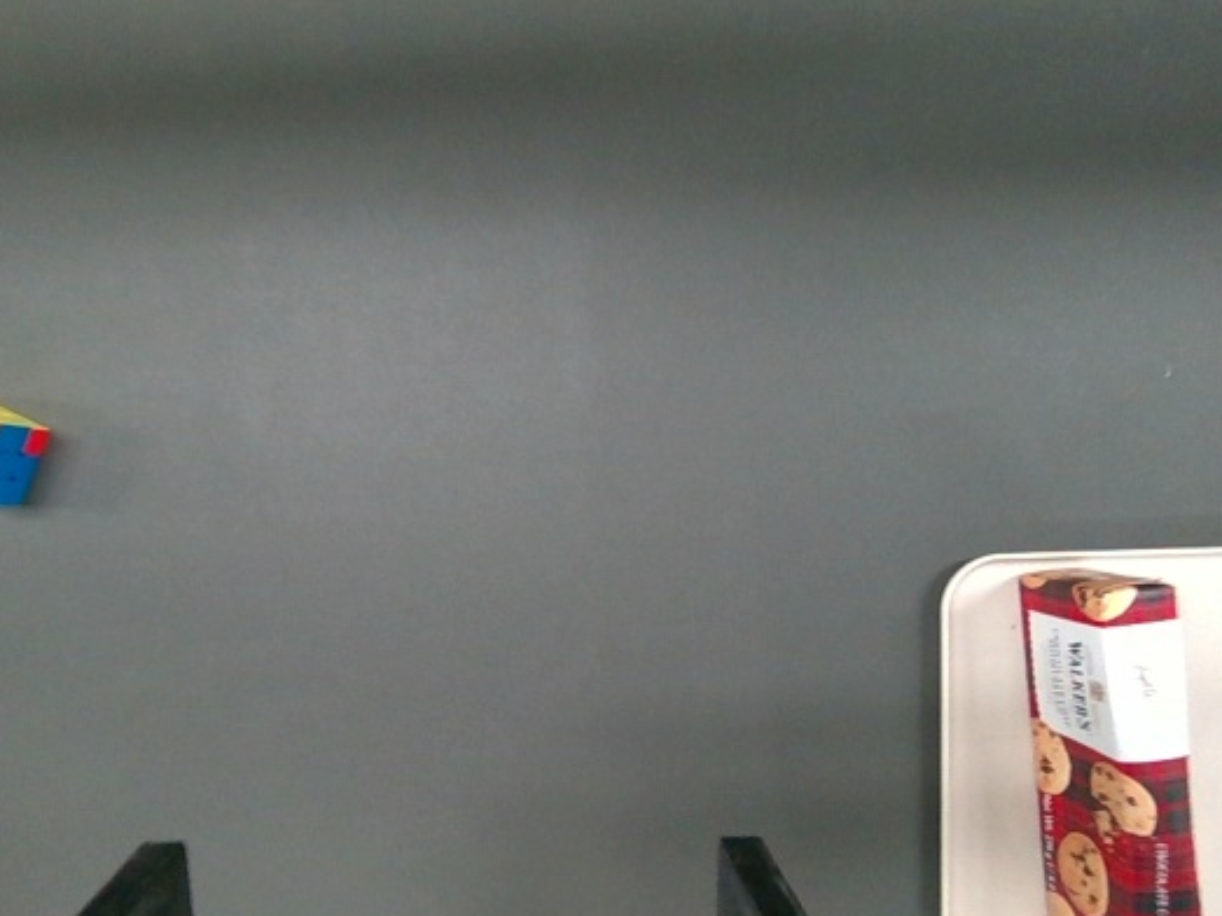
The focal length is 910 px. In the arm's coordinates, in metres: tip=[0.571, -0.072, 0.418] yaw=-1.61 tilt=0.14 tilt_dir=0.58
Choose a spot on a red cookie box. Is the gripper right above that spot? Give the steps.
Red cookie box: pixel (1106, 662)
Where the gripper would land: (545, 599)
Gap right in the picture ≈ 0.299 m
Gap up in the picture ≈ -0.026 m
Picture right, in the arm's axes = (cos(yaw), sin(yaw)) = (cos(-1.61), sin(-1.61)) = (-0.039, -0.999)
Picture up, in the arm's axes = (-sin(yaw), cos(yaw)) = (0.999, -0.039)
Move = gap right × picture right + gap up × picture up = 0.299 × (-0.039, -0.999) + (-0.026) × (0.999, -0.039) = (-0.038, -0.298) m
Goal = tip + move = (0.571, -0.072) + (-0.038, -0.298) = (0.533, -0.370) m
Distance to move = √((-0.038)² + (-0.298)²) = 0.300 m
Lined up (within 0.02 m)? 0.300 ≥ 0.02, so no
